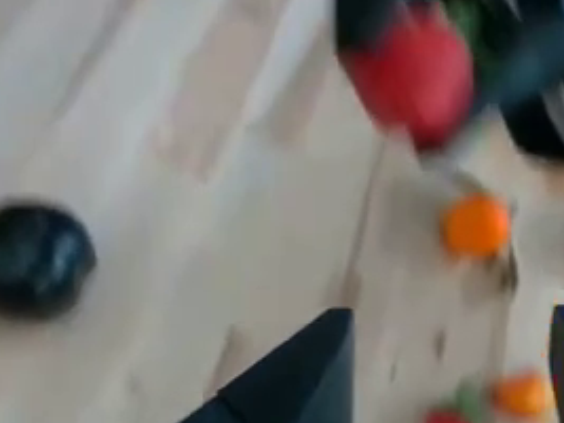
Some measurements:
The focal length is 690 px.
How much distance separates the camera from the surface at [104, 49]?
(A) 12.2 inches
(B) 8.5 inches
(C) 17.5 inches
Answer: C
whats closer to the camera the surface at [176, 60] or the surface at [127, 292]
(A) the surface at [127, 292]
(B) the surface at [176, 60]
Answer: A
Distance of the surface at [36, 28] from the lens?
(A) 26.9 inches
(B) 11.0 inches
(C) 42.2 inches
(D) 17.2 inches
Answer: D
What's the straight distance from the surface at [39, 252] over to the surface at [176, 60]?
(A) 7.1 inches
(B) 14.0 inches
(C) 3.6 inches
(D) 1.8 inches
Answer: A
Is it the surface at [39, 252] or the surface at [461, 375] that's closer to the camera?
(A) the surface at [39, 252]
(B) the surface at [461, 375]
Answer: A
Tell me the distance from the camera to the surface at [81, 146].
(A) 16.1 inches
(B) 28.6 inches
Answer: A
What's the distance between the surface at [36, 28] and the surface at [81, 146]?
(A) 3.3 inches
(B) 0.7 inches
(C) 1.5 inches
Answer: A
